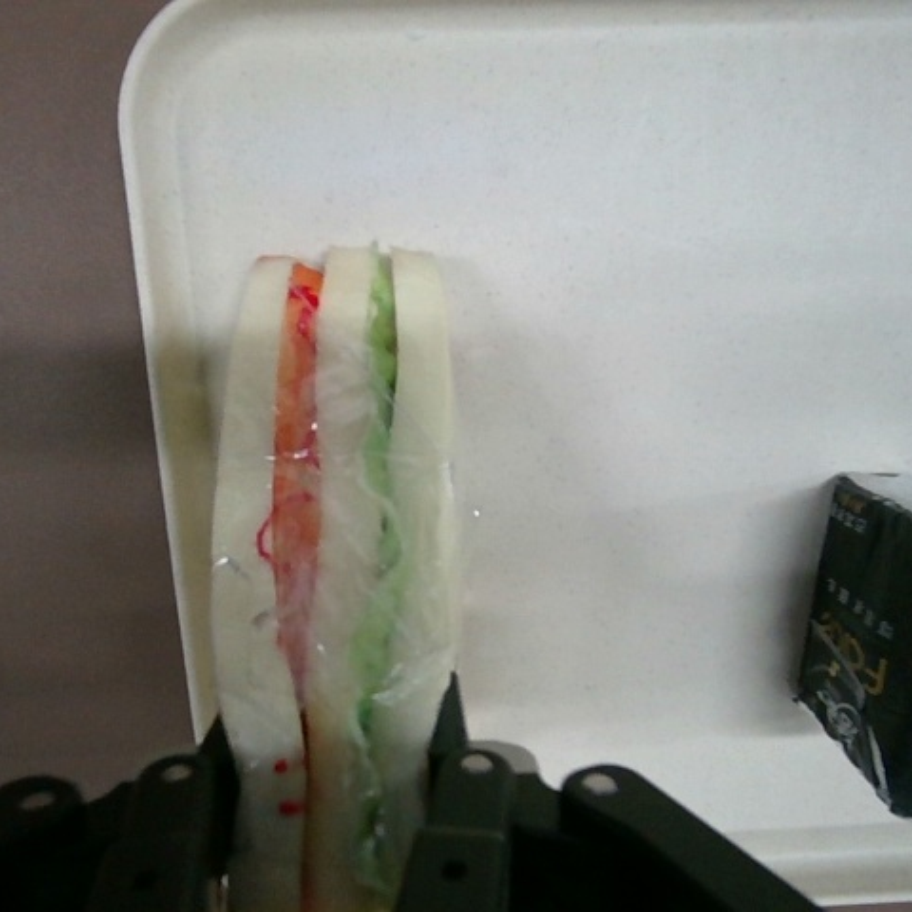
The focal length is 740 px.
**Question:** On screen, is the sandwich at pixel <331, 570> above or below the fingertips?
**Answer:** above

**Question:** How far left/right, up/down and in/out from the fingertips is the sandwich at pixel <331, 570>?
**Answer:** left by 0.008 m, up by 0.039 m, back by 0.027 m

